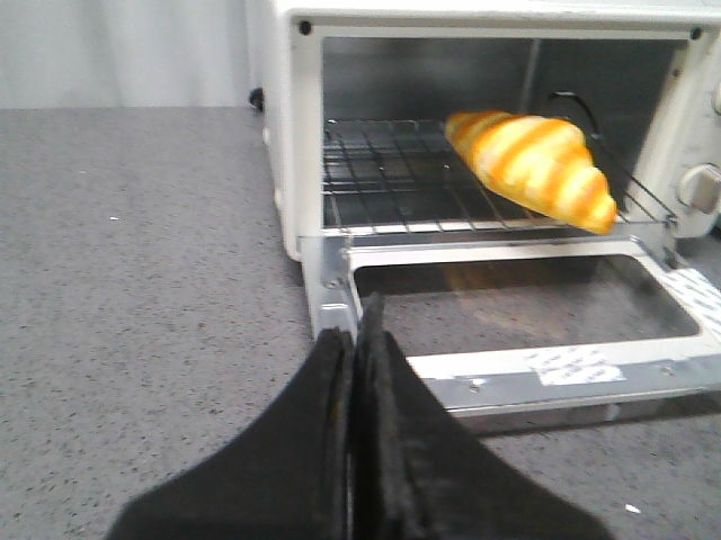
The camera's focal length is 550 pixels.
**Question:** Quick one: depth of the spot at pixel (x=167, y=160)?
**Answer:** 23.4 inches

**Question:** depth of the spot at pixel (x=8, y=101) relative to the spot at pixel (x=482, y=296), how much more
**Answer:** 9.4 inches

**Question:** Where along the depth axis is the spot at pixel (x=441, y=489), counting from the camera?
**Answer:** 2.4 inches

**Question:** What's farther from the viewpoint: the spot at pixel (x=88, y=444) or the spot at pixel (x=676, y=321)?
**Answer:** the spot at pixel (x=676, y=321)

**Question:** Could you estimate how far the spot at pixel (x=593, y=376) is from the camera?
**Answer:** 12.6 inches

